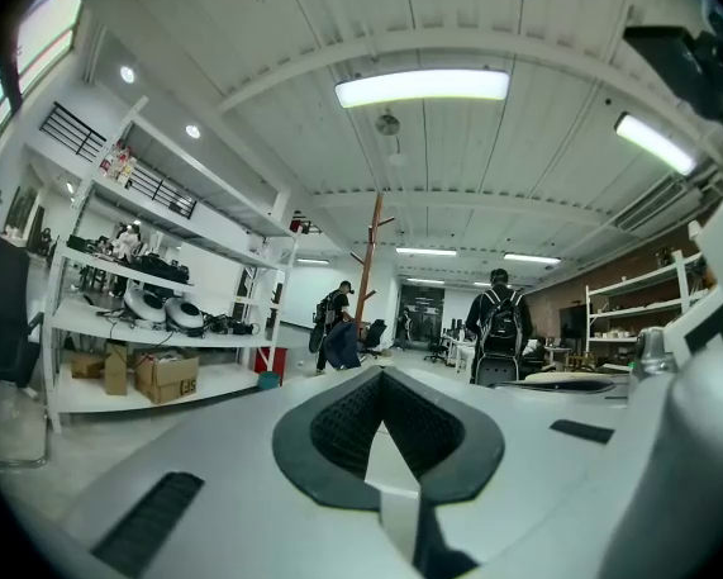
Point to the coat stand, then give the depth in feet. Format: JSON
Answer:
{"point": [366, 265], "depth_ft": 3}
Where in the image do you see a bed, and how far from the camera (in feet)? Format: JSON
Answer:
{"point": null, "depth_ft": null}
